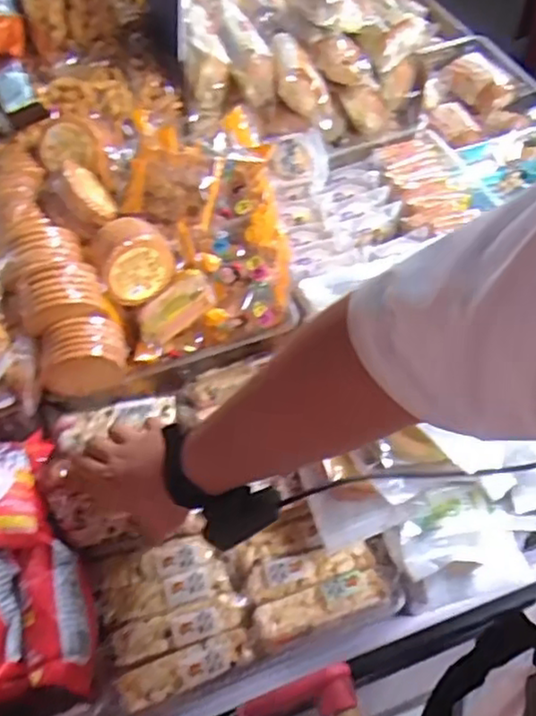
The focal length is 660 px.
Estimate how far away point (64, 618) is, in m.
0.567
